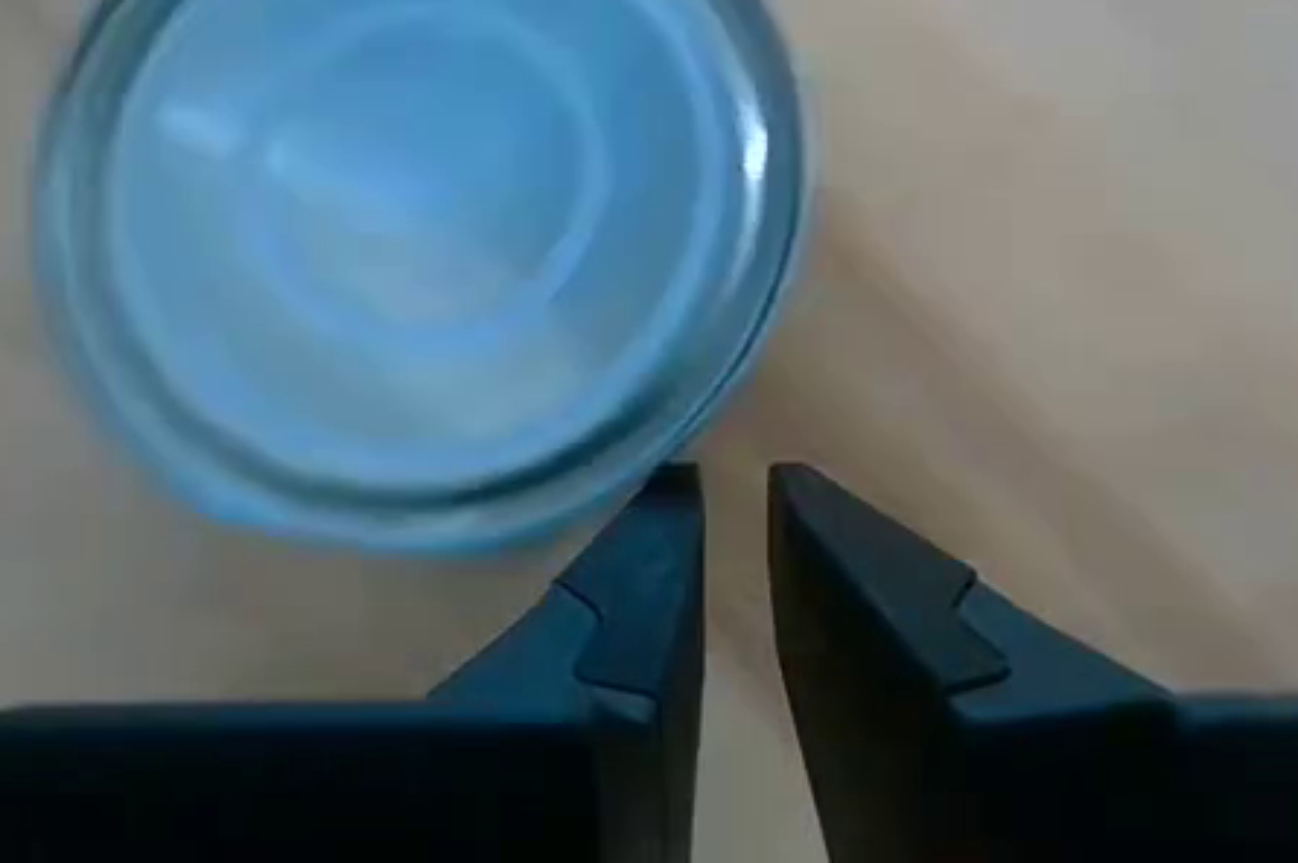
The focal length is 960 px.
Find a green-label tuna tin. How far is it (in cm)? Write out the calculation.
Position in the image: (421, 167)
Endpoints: (36, 189), (806, 189)
Apparent size = 806 - 36 = 770 px
Real size ≈ 9.0 cm
Distance from the camera = focal length × real size / apparent size = 960 × 9.0 / 770 = 11.2 cm
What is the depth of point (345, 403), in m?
0.113
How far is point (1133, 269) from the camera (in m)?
0.132
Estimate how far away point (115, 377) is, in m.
0.107
